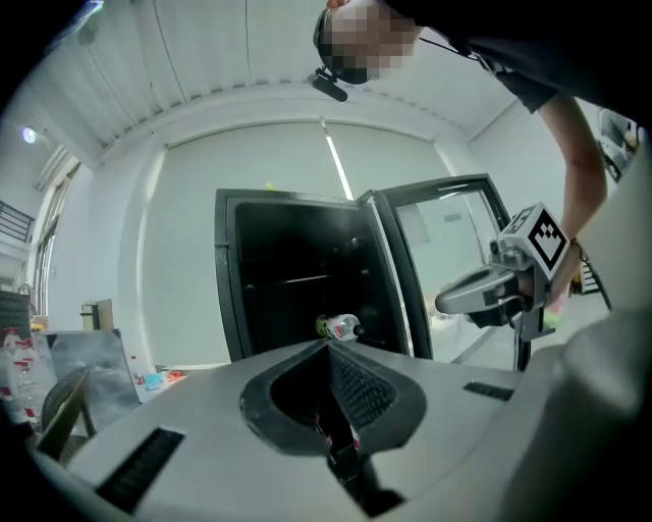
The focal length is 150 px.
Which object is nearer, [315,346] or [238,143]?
[315,346]

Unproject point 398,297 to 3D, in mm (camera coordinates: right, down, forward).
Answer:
(178, 85, 353)

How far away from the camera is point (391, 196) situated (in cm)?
36.3

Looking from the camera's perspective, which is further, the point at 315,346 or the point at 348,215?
the point at 348,215

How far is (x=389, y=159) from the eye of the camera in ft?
4.330

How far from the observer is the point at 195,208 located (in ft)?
2.945

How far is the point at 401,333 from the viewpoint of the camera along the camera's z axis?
13.24 inches

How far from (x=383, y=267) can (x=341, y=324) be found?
220 mm

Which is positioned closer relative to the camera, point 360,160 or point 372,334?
point 372,334

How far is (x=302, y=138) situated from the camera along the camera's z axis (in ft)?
3.866

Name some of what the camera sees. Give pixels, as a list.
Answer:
- clear bottle [340, 325]

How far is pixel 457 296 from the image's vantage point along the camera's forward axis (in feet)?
0.496

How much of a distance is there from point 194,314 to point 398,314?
1132 millimetres

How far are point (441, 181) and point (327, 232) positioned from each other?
1.142 ft

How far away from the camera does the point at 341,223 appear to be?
1.310ft

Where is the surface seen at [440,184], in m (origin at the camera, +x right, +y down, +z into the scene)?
(0.308, -0.213, 0.331)

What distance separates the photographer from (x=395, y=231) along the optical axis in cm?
36.0

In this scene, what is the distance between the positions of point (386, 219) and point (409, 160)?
161.7 cm
